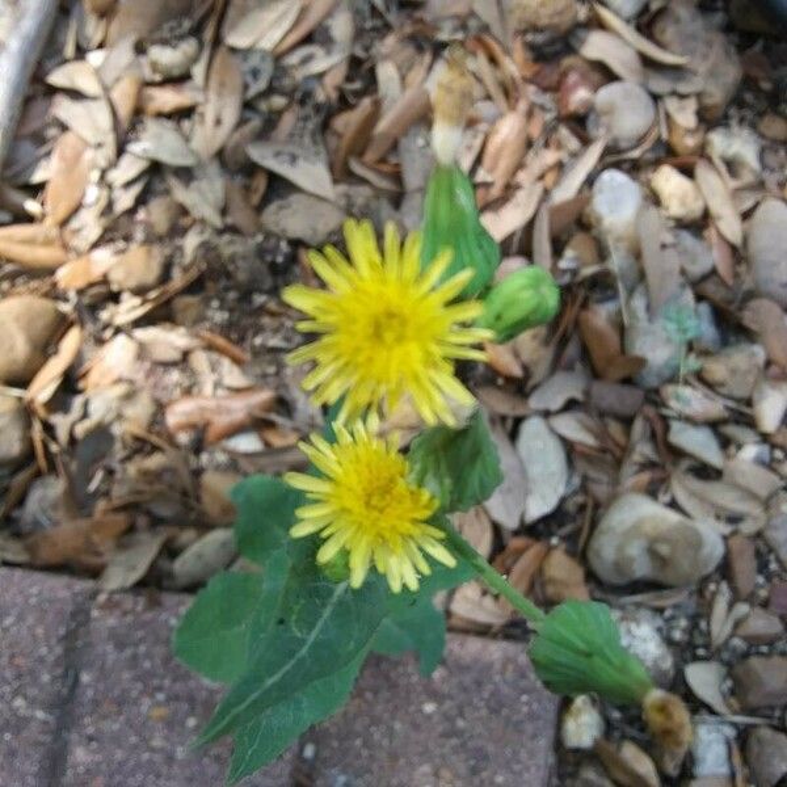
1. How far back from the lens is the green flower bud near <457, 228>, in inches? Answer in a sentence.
It's about 11.1 inches away.
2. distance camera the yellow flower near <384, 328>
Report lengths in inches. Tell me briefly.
Around 10.5 inches.
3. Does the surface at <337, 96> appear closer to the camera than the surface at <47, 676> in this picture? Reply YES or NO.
NO
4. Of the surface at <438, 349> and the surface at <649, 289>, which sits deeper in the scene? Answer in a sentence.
The surface at <649, 289> lies farther out.
